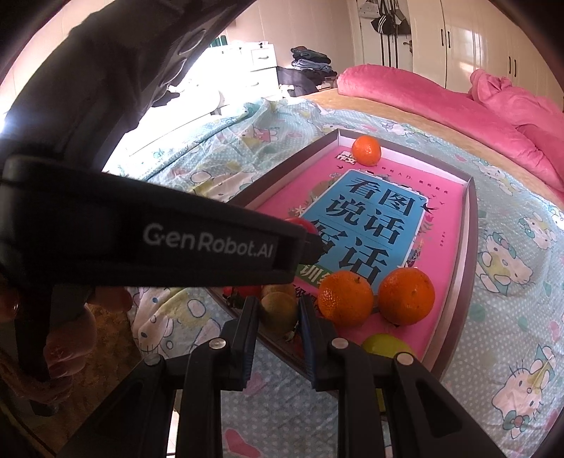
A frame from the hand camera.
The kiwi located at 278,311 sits 4.4 in from the camera.
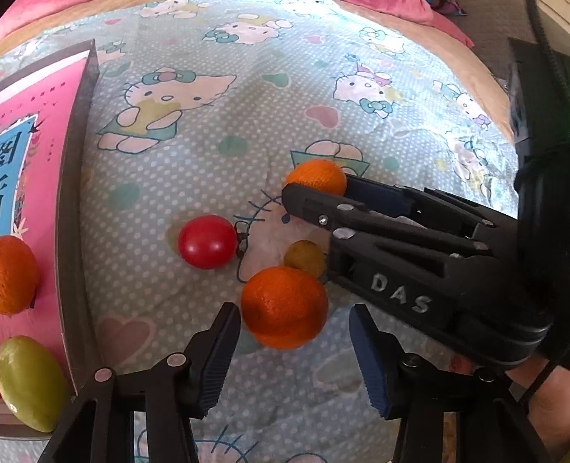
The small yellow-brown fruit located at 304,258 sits 5.7 in from the camera.
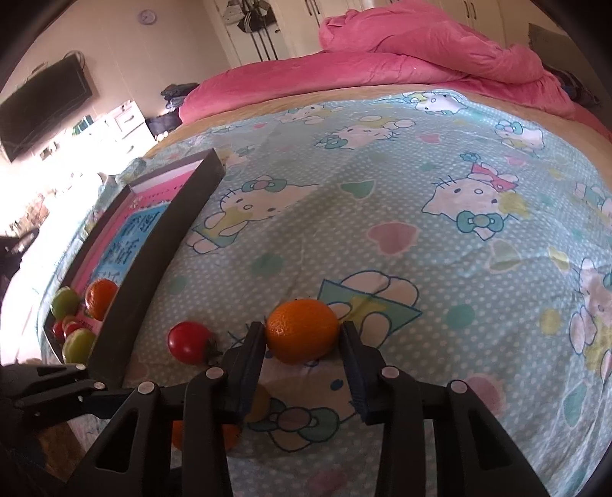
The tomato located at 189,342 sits 4.9 in from the camera.
